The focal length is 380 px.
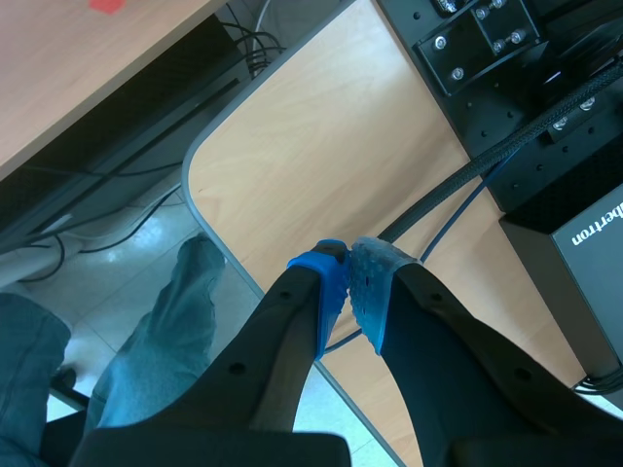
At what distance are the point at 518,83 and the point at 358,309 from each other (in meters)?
0.324

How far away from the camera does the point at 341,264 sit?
11.9 centimetres

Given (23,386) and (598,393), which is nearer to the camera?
(598,393)

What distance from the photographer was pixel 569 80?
12.33 inches

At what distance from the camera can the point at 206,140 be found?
13.22 inches

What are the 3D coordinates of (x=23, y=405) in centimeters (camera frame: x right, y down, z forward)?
(-58.8, 33.3, 76.7)

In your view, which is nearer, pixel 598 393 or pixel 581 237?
pixel 581 237

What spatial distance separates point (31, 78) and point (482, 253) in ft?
1.460

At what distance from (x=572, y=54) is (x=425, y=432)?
33.8cm

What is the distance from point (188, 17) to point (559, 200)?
365mm

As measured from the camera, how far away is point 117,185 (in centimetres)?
68.0

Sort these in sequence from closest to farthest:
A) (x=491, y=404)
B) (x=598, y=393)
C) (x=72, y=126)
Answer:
(x=491, y=404) → (x=598, y=393) → (x=72, y=126)

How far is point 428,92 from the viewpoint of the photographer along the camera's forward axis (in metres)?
0.349

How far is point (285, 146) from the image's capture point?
1.130 ft

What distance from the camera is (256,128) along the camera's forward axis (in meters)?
0.338

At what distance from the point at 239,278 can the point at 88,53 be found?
0.794 m

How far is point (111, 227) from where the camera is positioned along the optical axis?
1.045 metres

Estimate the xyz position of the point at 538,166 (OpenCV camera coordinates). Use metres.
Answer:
(0.218, -0.072, 0.369)

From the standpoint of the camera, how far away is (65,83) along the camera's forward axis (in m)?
0.329

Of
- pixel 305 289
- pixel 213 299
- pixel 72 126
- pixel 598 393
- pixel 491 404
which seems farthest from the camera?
pixel 213 299

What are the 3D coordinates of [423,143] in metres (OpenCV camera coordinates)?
(0.103, -0.092, 0.358)

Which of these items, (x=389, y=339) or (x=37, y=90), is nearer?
(x=389, y=339)

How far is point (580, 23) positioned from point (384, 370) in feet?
1.108
